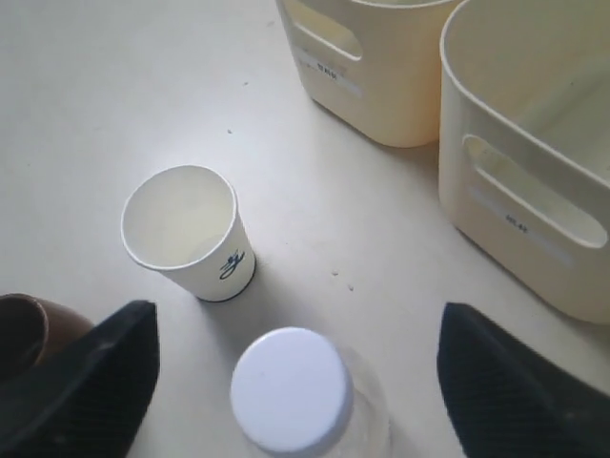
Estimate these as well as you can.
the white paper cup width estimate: 4 inches
